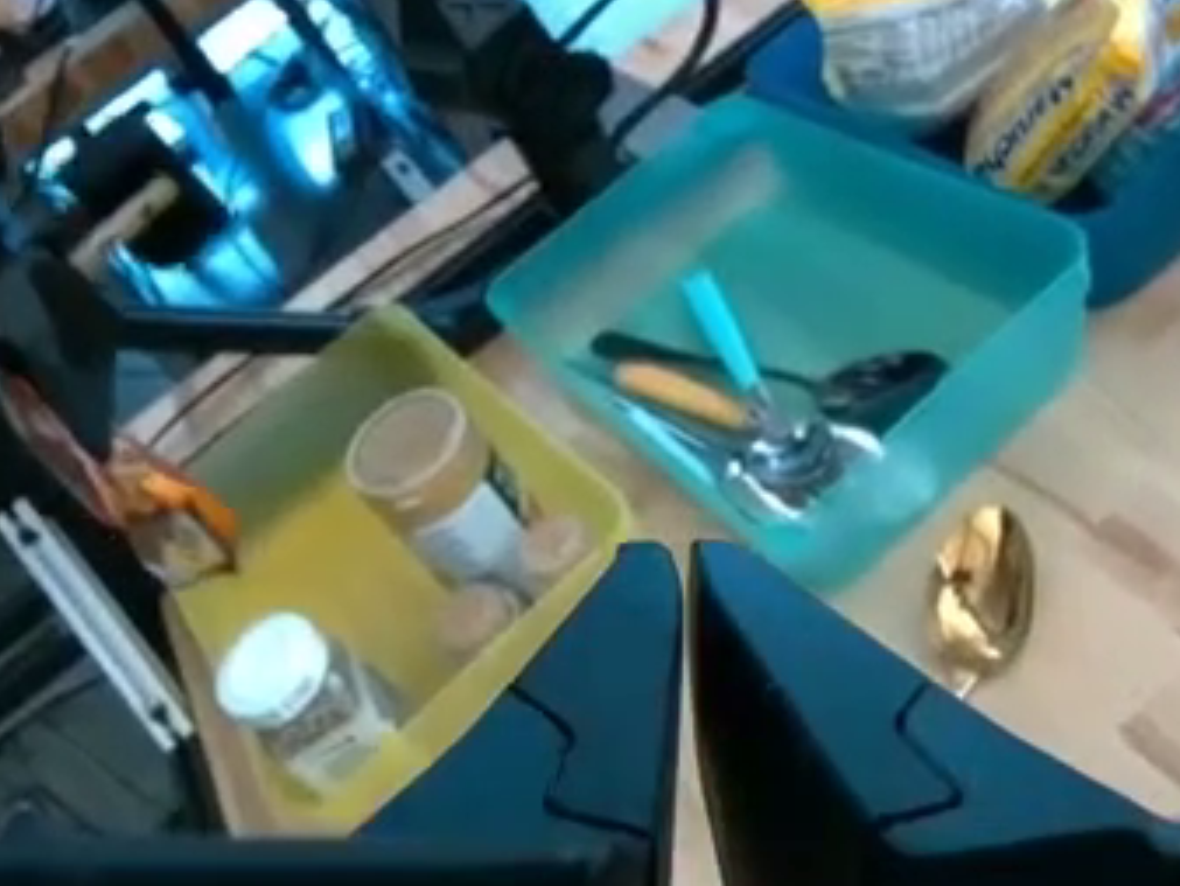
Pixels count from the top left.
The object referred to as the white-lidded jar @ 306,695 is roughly 3 inches long.
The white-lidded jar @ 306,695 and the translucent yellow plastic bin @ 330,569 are 8 inches apart.
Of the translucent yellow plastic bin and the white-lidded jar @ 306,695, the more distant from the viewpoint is the translucent yellow plastic bin.
